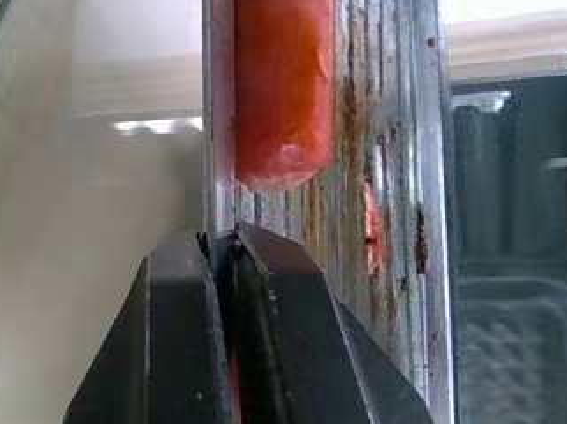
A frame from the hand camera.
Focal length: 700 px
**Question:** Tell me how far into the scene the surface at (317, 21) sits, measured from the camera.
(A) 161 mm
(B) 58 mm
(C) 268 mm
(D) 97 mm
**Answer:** D

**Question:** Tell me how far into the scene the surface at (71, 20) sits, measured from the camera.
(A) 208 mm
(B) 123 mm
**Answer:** A

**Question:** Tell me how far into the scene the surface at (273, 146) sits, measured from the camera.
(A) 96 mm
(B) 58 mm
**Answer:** A

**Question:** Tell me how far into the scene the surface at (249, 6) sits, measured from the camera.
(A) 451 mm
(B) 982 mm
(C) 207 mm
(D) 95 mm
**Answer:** D

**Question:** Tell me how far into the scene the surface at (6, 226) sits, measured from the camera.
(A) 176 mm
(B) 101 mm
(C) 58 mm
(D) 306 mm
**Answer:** A

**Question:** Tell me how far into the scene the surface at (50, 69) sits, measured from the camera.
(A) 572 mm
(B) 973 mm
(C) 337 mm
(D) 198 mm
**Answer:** D

